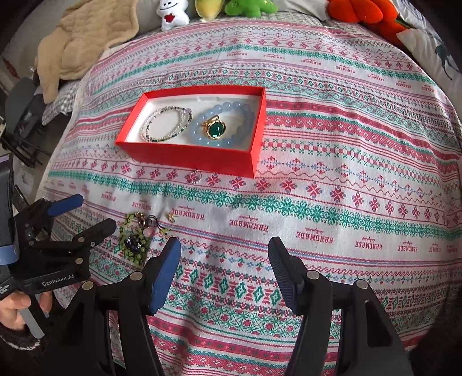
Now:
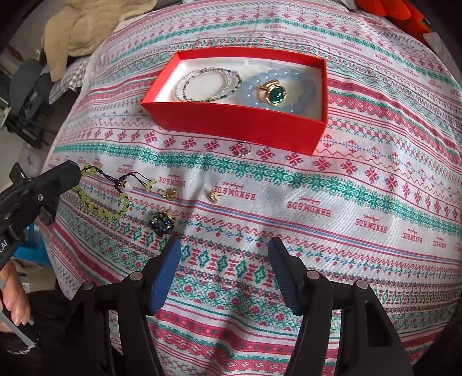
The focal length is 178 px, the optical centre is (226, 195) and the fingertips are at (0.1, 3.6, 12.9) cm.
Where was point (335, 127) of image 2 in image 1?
[280, 148]
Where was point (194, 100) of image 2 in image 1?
[153, 139]
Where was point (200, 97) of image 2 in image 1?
[159, 135]
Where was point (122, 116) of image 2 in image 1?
[104, 148]
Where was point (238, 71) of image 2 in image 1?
[192, 107]
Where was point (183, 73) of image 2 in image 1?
[149, 112]
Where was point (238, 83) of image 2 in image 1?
[188, 121]
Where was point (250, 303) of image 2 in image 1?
[200, 304]
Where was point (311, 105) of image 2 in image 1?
[247, 135]
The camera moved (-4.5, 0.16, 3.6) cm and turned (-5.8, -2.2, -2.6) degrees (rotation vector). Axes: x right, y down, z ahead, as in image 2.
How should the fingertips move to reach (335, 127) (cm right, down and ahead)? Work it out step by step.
Match in image 1: (280, 148)
Lens distortion: too large to triangulate
Estimated depth ≈ 15.9 cm
Right of the camera ≈ 12.2 cm
Down from the camera ≈ -7.5 cm
Offset = (right, down, depth) − fingertips = (12.2, -7.5, 15.9) − (0.1, 3.6, 12.9) = (12.1, -11.1, 3.0) cm
Between the fingers? no
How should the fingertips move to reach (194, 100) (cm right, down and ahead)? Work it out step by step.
Match in image 1: (153, 139)
Lens distortion: too large to triangulate
Estimated depth ≈ 16.0 cm
Right of the camera ≈ -3.2 cm
Down from the camera ≈ -9.6 cm
Offset = (right, down, depth) − fingertips = (-3.2, -9.6, 16.0) − (0.1, 3.6, 12.9) = (-3.3, -13.2, 3.1) cm
Between the fingers? no
